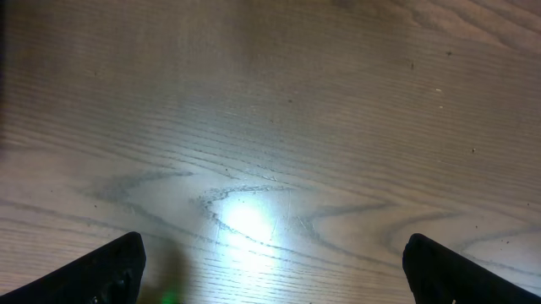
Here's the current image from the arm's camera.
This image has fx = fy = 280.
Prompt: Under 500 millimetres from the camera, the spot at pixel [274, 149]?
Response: yes

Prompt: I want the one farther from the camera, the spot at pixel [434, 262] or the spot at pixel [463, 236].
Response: spot at pixel [463, 236]

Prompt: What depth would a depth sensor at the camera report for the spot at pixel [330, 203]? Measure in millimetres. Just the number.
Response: 299

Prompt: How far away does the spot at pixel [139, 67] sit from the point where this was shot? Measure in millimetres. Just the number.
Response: 251

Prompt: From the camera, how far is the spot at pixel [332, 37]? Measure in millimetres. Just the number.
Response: 255

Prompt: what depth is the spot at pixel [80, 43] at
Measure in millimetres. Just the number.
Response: 242

